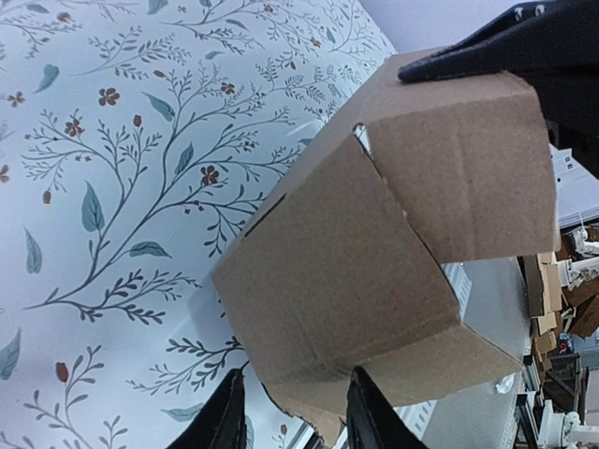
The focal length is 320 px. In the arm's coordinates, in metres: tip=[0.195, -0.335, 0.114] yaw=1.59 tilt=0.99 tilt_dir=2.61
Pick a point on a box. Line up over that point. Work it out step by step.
Box: pixel (331, 282)
Spot straight below the gripper: (181, 356)
Offset right in the picture ≈ 0.004 m
Offset up in the picture ≈ 0.033 m
Picture right, in the arm's axes = (cos(yaw), sin(yaw)) = (cos(1.59), sin(1.59)) = (-0.019, 1.000)
Picture up, in the arm's axes = (-sin(yaw), cos(yaw)) = (-1.000, -0.019)
Move = offset right × picture right + offset up × picture up = 0.004 × (-0.019, 1.000) + 0.033 × (-1.000, -0.019) = (-0.033, 0.003) m
Target = tip + move = (0.195, -0.335) + (-0.033, 0.003) = (0.162, -0.332) m
Length of the move = √((-0.033)² + 0.003²) = 0.033 m
Already lined up (within 0.02 m)? 0.033 ≥ 0.02, so no
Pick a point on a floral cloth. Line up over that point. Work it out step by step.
Floral cloth: pixel (156, 116)
Spot straight below the gripper: (181, 356)
Offset right in the picture ≈ -0.041 m
Offset up in the picture ≈ 0.161 m
Picture right, in the arm's axes = (cos(yaw), sin(yaw)) = (cos(1.59), sin(1.59)) = (-0.019, 1.000)
Picture up, in the arm's axes = (-sin(yaw), cos(yaw)) = (-1.000, -0.019)
Move = offset right × picture right + offset up × picture up = -0.041 × (-0.019, 1.000) + 0.161 × (-1.000, -0.019) = (-0.160, -0.044) m
Target = tip + move = (0.195, -0.335) + (-0.160, -0.044) = (0.035, -0.379) m
Length of the move = √((-0.160)² + (-0.044)²) = 0.166 m
Already lined up (within 0.02 m)? 0.166 ≥ 0.02, so no
